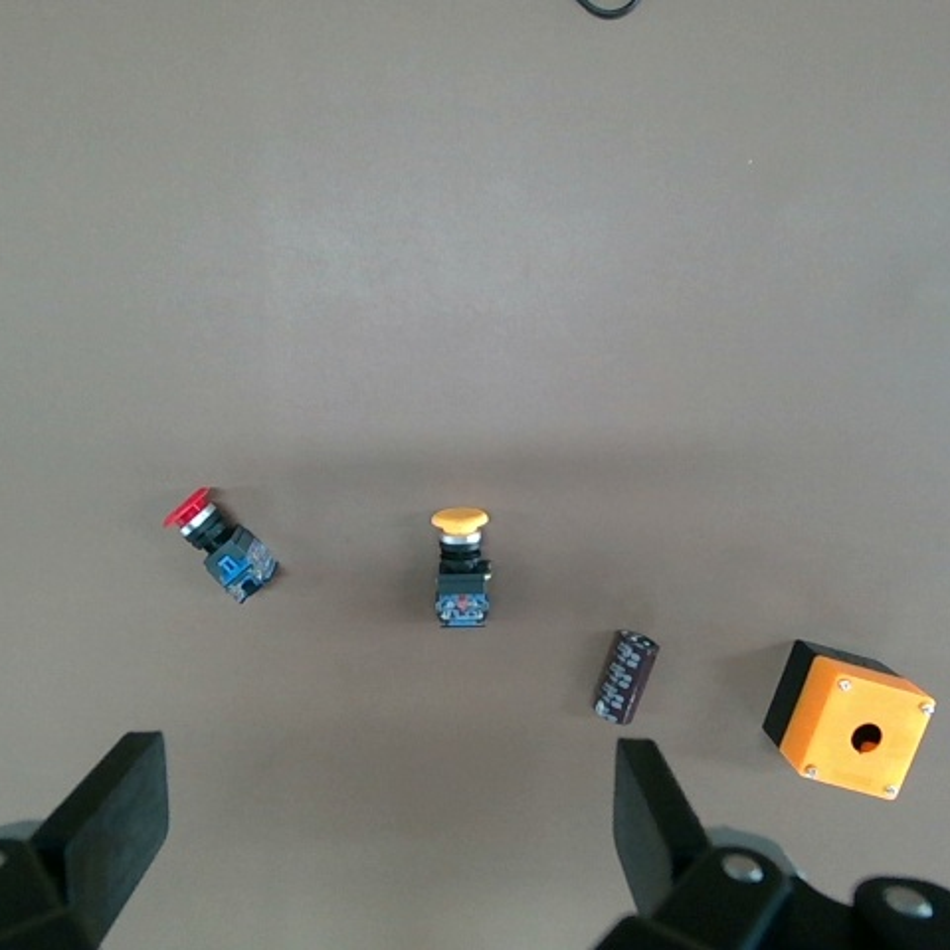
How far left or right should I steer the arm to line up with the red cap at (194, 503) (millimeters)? 156 millimeters left
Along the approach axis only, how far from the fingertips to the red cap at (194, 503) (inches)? approximately 13.9 inches
